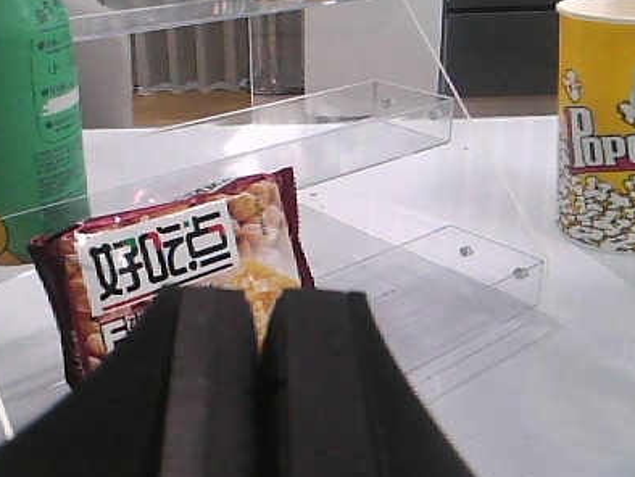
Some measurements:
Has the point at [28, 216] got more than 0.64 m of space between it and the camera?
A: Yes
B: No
B
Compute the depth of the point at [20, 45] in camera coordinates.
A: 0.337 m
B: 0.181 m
A
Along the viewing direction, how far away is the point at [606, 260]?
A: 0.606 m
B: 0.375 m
A
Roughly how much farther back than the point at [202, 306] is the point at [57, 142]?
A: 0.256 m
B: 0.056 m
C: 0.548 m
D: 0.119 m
A
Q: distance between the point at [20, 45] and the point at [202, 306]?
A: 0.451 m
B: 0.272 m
B
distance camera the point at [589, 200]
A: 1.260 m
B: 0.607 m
B
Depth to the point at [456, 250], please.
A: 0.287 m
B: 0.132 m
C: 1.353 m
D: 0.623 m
D
